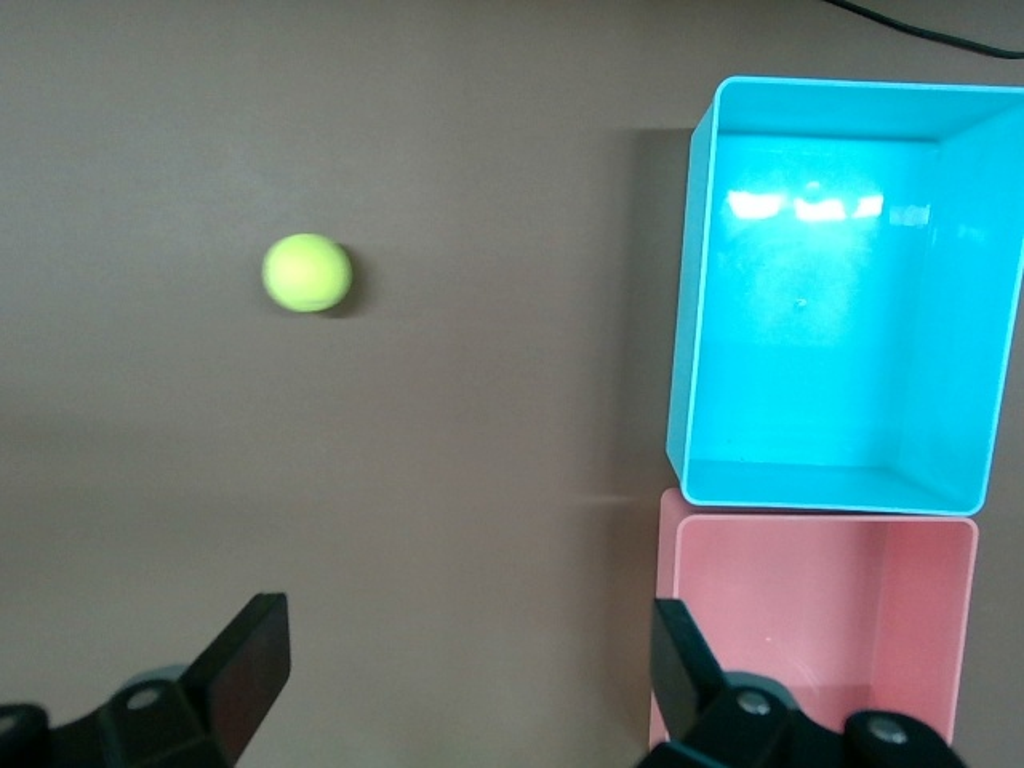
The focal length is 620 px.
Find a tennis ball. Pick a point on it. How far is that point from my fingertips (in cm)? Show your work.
Where the fingertips would meet: at (475, 612), depth ≈ 16.4 cm
Tennis ball: at (306, 272), depth ≈ 50.9 cm
Forward = object depth - fingertip depth = 50.9 - 16.4 = 34.5 cm
Right of the fingertips ≈ -16.2 cm
Down from the fingertips ≈ -15.4 cm
Straight-line distance = sqrt(forward^2 + right^2 + down^2) = sqrt(34.5^2 + (-16.2)^2 + (-15.4)^2) = 41.1 cm
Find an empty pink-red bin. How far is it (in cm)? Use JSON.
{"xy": [816, 608], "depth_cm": 60.2}
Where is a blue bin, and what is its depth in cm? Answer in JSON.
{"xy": [832, 336], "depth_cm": 56.5}
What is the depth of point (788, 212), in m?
0.550
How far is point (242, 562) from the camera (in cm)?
60.3
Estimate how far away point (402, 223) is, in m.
0.556
